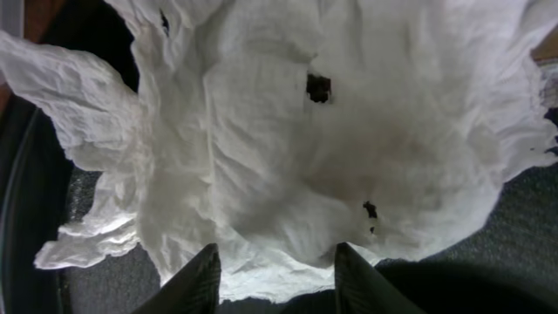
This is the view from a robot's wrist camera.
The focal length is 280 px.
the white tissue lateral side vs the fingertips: Left
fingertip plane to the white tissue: 1.7 cm
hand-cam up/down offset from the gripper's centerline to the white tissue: 2.6 cm up
